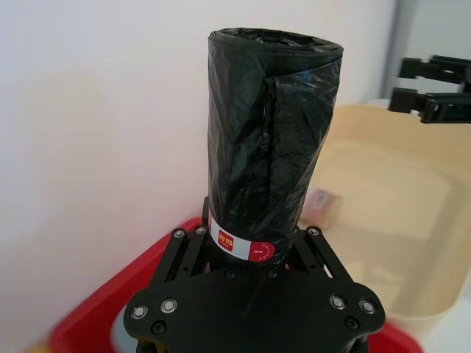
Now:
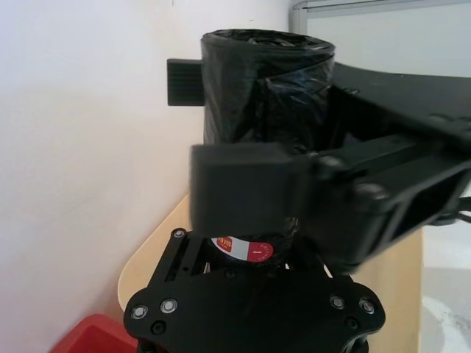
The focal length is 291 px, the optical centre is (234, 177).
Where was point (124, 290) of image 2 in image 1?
hidden
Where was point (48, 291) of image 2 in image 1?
[174, 195]
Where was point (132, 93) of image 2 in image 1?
hidden
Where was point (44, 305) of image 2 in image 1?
[170, 204]
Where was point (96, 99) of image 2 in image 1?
hidden
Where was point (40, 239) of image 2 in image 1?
[176, 155]
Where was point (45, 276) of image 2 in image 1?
[174, 183]
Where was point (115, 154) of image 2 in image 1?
hidden
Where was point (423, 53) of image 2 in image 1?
out of view
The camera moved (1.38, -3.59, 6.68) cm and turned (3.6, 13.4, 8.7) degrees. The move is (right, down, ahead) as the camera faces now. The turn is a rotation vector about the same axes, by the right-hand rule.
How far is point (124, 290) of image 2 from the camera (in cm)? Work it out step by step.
In image 1: hidden, so can't triangulate
Depth by eye ~ 25.2 cm
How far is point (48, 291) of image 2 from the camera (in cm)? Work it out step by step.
In image 1: (174, 195)
Lens distortion: small
Without the rotation = (174, 195) rotated by (-3.6, -13.4, -8.7) degrees = (103, 231)
Disparity in y = 231 - 291 = -60 px
Pixels from centre = 231 - 177 = 54 px
Depth = (focal length * move down - pixels from centre * move ahead) / disparity = (291 * (-3.59) - 54 * 6.68) / (-60) = (-1044.69 - 360.72) / (-60) = -1405.41 / (-60) = 23.4 cm
